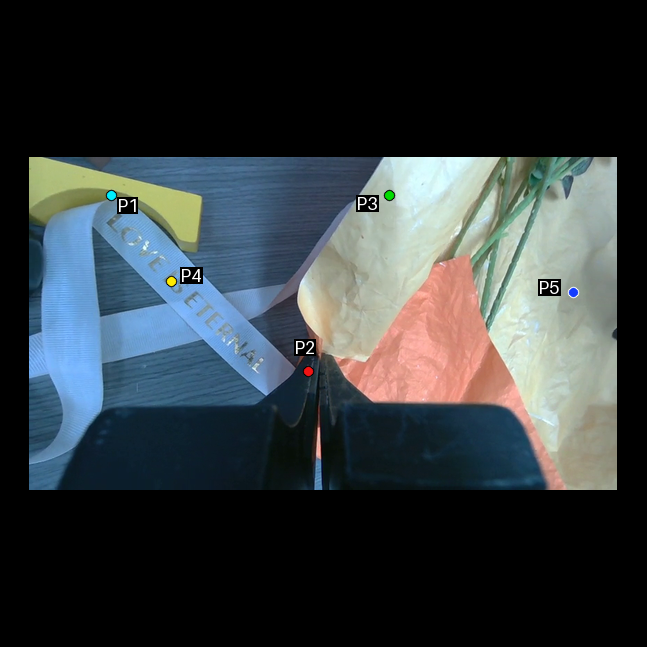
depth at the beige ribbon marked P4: 16.5cm
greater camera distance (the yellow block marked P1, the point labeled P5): the point labeled P5
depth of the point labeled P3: 9.8cm
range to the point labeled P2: 11.8cm
